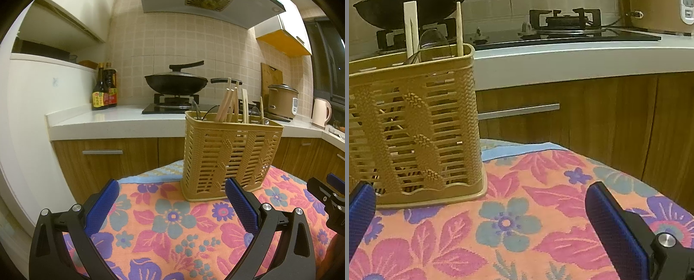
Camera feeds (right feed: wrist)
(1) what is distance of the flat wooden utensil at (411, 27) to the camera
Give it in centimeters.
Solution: 22.9 centimeters
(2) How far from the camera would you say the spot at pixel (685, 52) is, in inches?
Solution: 17.0 inches
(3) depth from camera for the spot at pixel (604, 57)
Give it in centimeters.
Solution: 40.3 centimeters
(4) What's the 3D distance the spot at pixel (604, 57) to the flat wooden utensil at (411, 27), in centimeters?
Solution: 30.7 centimeters
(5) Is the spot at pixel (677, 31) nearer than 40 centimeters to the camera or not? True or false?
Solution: false
